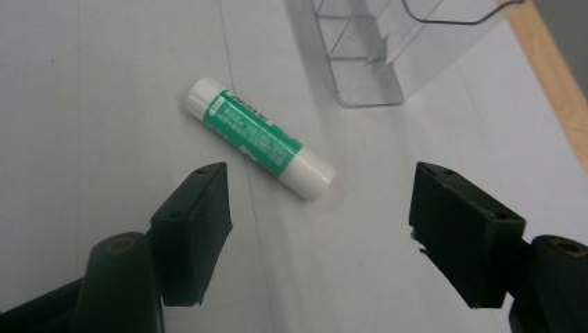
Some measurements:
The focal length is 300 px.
The depth at the glue stick is 0.172m.
To grasp the glue stick, the gripper must open about 0.023m.
Along its longest axis, the glue stick measures 0.095m.
